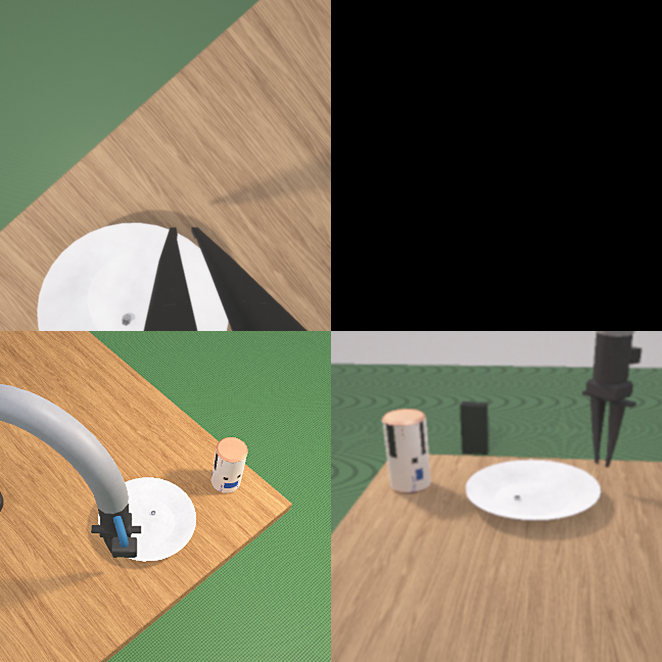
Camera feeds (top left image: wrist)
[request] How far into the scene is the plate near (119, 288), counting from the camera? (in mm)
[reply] About 188 mm.
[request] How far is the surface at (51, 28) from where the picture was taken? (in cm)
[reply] About 99.9 cm.
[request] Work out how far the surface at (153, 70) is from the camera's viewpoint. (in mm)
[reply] About 1013 mm.
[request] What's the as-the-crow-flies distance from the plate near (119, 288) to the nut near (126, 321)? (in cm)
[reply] About 4.1 cm.
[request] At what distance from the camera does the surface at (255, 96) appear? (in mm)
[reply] About 189 mm.
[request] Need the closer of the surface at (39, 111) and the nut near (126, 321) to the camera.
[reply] The nut near (126, 321).
